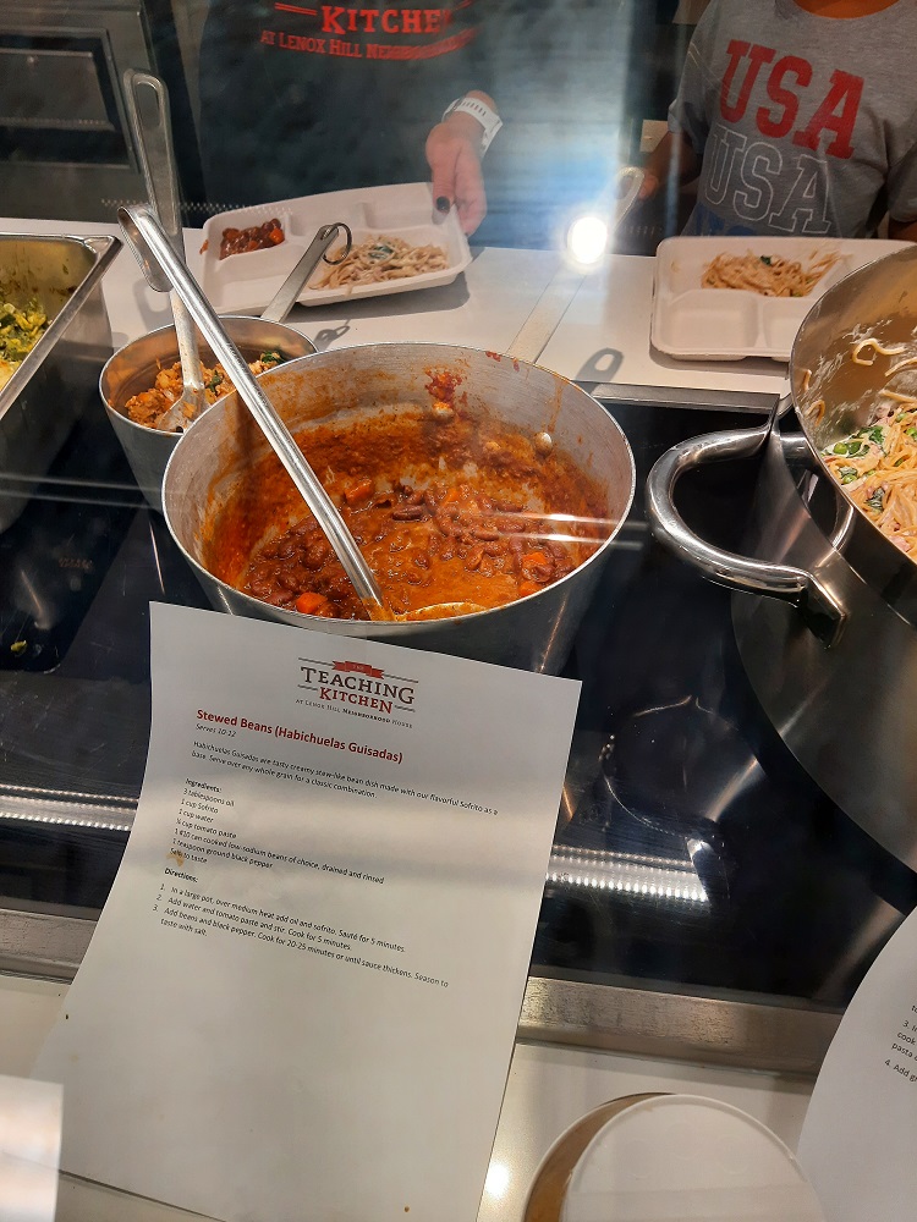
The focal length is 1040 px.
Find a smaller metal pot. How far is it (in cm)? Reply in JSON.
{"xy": [143, 373], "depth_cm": 78.6}
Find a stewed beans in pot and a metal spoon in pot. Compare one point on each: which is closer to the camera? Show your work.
Stewed beans in pot: pixel (412, 518), depth ≈ 71.8 cm
Metal spoon in pot: pixel (264, 413), depth ≈ 59.4 cm
Compare the depths: 59.4 < 71.8
Closer: metal spoon in pot
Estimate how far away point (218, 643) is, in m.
0.501
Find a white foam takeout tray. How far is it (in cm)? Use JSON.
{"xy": [301, 229], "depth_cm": 97.3}
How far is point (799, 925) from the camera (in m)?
0.548
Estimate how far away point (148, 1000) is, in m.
0.481
